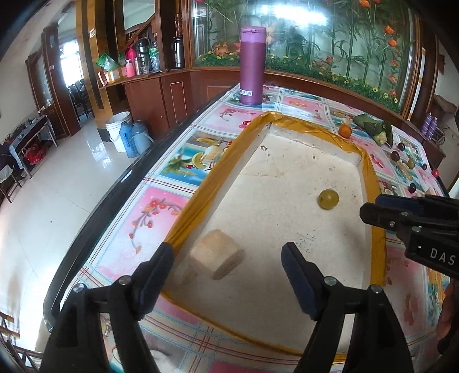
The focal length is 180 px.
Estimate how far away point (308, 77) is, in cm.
93.3
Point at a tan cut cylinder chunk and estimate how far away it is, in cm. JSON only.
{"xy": [217, 254], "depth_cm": 12.8}
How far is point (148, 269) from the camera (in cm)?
7.9
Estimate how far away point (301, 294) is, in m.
0.072
